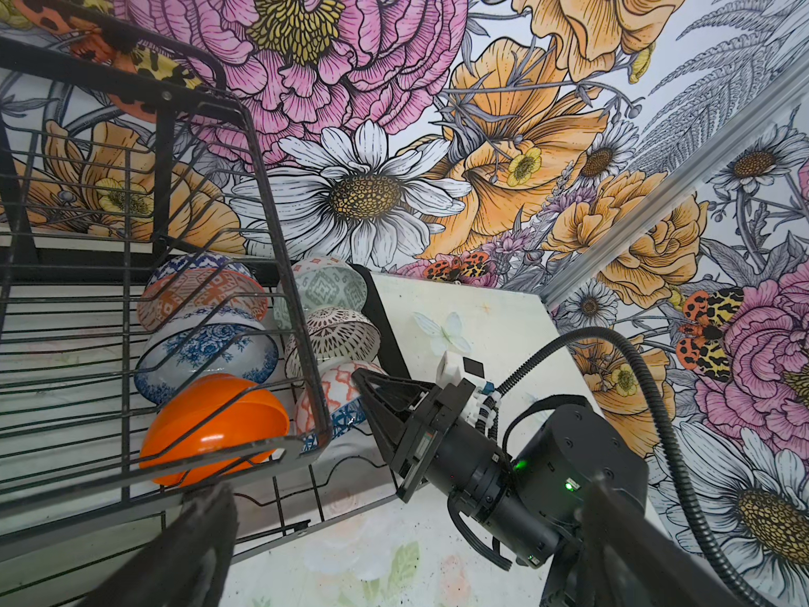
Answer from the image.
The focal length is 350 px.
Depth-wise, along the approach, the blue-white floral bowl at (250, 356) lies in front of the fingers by 10 inches.
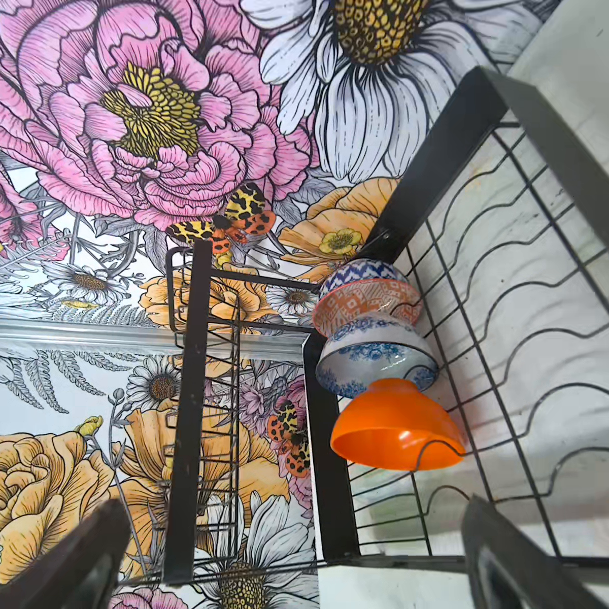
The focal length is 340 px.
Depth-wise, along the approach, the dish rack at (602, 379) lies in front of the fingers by 4 inches.
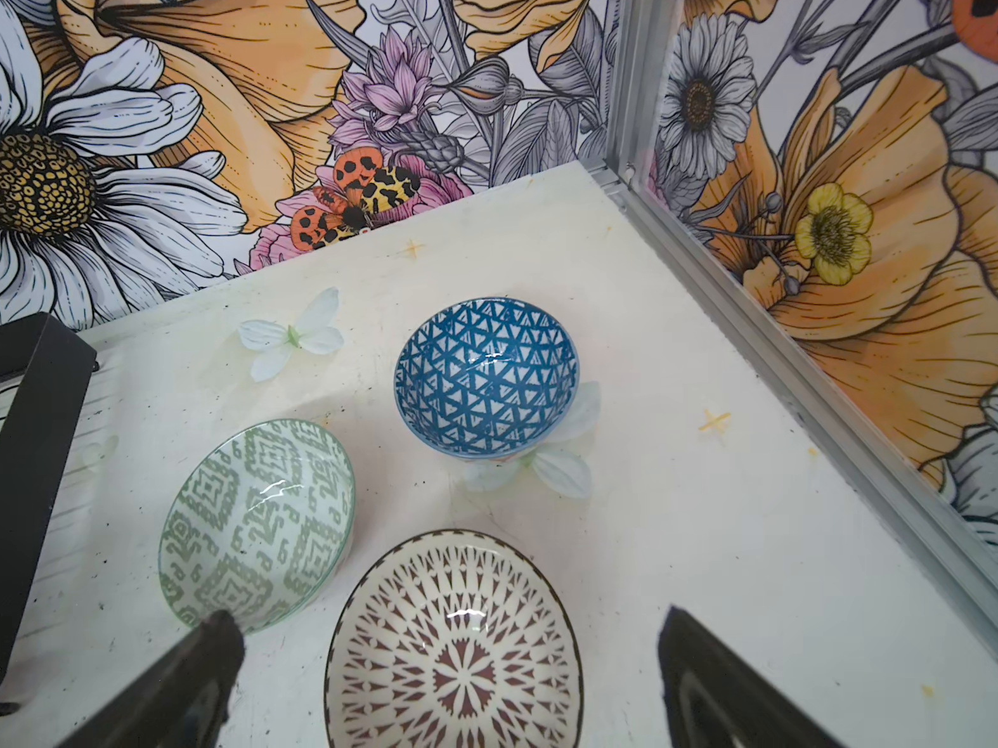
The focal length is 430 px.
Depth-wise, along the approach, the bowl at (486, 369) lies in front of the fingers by 9 inches.
